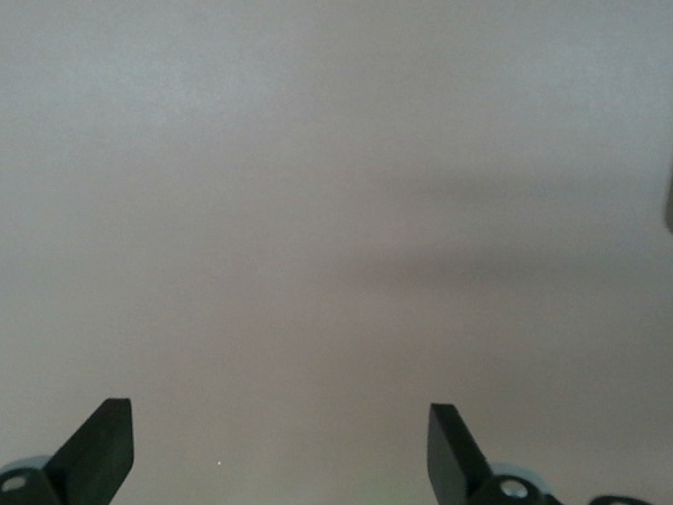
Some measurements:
Depth of point x=621, y=182 from the viewer?
(A) 59.4 centimeters (B) 147.1 centimeters (C) 231.4 centimeters (D) 93.5 centimeters
A

Compute the depth difference, point x=375, y=305 minus point x=477, y=499.
(A) 24.6 centimeters (B) 11.8 centimeters (C) 5.7 centimeters (D) 51.2 centimeters
D

Along the viewing direction, how far away is point x=86, y=122?
(A) 27.1 centimeters (B) 56.4 centimeters
B

What's the distance to point x=641, y=266 from the camera position?
(A) 106.7 centimeters (B) 61.8 centimeters (C) 35.8 centimeters (D) 184.1 centimeters
B

Tell me how far into the scene point x=577, y=131 sits, measured from the camera.
(A) 116.8 centimeters (B) 57.9 centimeters
B

I want to know how far point x=101, y=40 is from the camera.
(A) 94.3 centimeters (B) 54.3 centimeters
B

I'm wondering how far point x=641, y=266 is from point x=577, y=131.
(A) 8.7 centimeters (B) 18.4 centimeters (C) 4.1 centimeters
B

What's the as-the-crow-flies distance from point x=86, y=122 to point x=621, y=182?
(A) 17.2 centimeters (B) 9.0 centimeters (C) 32.8 centimeters (D) 62.6 centimeters
D

